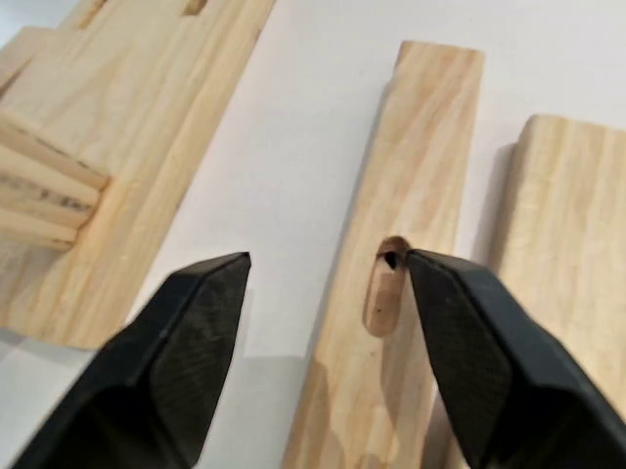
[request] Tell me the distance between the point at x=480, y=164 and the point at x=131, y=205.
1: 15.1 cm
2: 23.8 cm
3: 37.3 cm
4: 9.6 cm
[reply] 1
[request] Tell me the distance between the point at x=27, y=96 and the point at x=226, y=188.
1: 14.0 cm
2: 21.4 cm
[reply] 1
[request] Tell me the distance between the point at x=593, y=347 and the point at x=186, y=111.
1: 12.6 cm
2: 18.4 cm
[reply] 2
